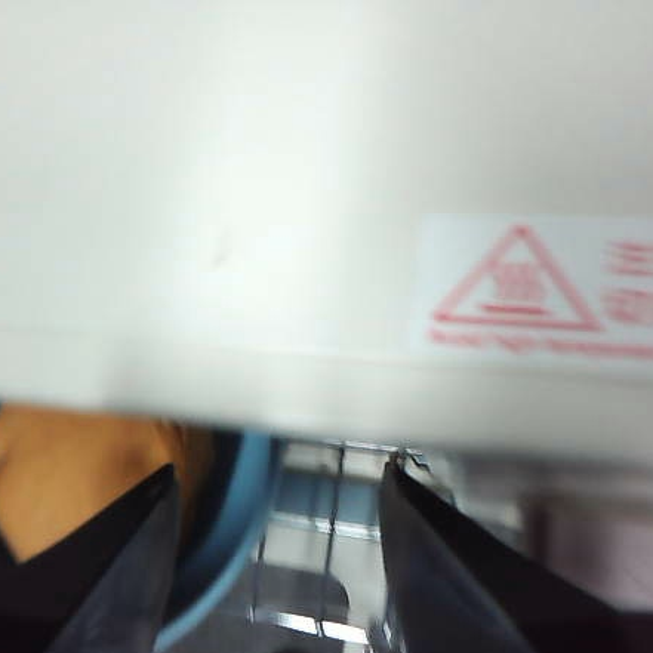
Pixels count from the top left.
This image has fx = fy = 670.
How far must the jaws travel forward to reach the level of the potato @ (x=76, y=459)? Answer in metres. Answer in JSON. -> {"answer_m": 0.040}
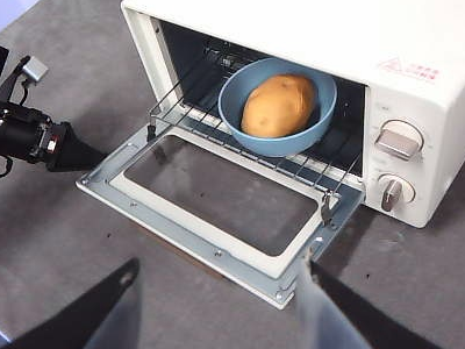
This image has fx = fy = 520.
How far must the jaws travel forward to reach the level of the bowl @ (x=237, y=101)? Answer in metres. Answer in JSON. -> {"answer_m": 0.431}
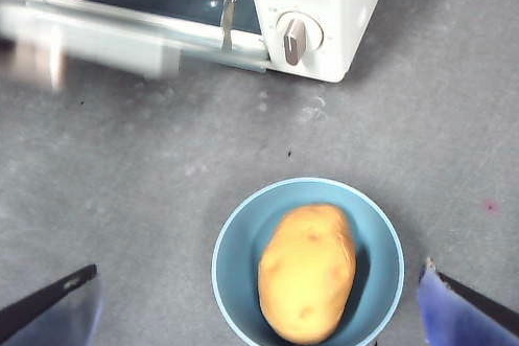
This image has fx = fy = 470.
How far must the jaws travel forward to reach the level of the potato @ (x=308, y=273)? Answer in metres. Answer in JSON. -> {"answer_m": 0.136}
